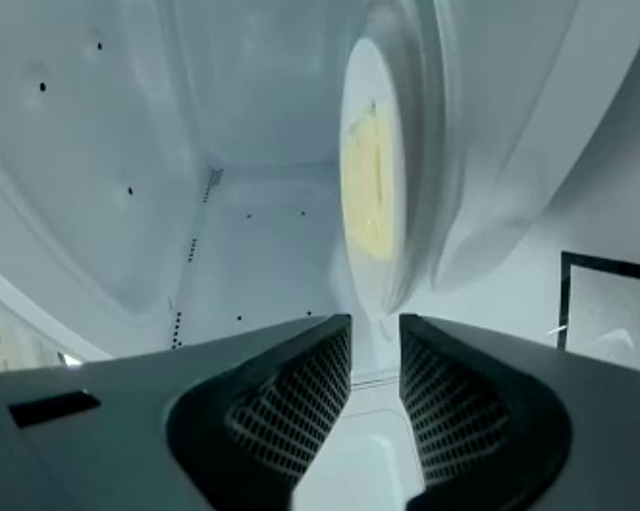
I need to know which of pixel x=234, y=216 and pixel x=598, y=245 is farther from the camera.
pixel x=234, y=216
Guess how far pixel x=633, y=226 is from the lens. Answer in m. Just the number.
0.062
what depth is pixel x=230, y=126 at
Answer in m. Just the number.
0.312
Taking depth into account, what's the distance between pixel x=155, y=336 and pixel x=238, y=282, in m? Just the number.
0.095
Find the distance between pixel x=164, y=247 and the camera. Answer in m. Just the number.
0.275
